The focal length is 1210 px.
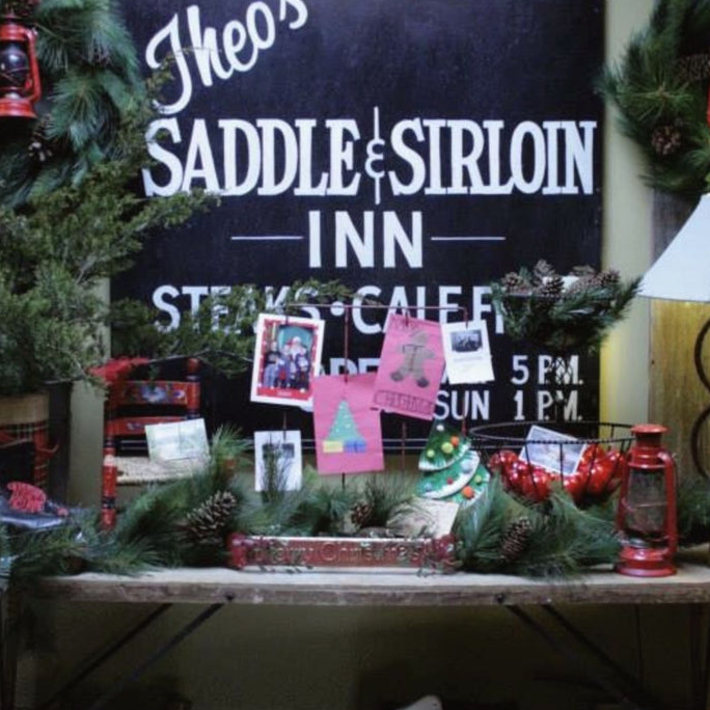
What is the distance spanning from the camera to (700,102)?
8.29 ft

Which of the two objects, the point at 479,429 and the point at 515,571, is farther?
the point at 479,429

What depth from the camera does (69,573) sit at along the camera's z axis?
6.95 feet

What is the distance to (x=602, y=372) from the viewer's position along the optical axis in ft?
8.74

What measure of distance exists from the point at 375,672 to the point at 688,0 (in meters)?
1.61

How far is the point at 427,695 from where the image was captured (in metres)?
2.53

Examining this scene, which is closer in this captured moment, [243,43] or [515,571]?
[515,571]

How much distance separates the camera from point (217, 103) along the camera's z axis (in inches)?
103

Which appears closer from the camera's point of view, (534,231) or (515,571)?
(515,571)

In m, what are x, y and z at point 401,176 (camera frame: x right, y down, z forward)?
(0.10, -0.39, 2.63)

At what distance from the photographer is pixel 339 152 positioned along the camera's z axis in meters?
2.63

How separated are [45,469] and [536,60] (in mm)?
1347

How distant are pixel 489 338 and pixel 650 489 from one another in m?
0.61

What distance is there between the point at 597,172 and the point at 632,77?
21cm

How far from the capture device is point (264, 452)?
97.7 inches

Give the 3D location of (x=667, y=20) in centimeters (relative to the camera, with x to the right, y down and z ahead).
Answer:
(66, -70, 254)

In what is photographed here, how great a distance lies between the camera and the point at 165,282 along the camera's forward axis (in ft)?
8.63

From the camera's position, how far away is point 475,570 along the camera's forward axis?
2.17m

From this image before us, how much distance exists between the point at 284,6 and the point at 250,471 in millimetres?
1017

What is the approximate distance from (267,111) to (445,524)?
986 mm

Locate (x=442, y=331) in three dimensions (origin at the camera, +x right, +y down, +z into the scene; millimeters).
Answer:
(177, -47, 2440)
